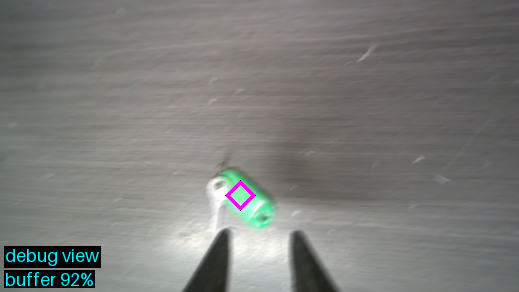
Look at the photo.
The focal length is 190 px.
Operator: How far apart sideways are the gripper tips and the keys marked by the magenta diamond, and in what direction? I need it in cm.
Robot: 1.3 cm to the left
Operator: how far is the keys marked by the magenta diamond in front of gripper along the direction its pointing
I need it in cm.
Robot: ~4.2 cm
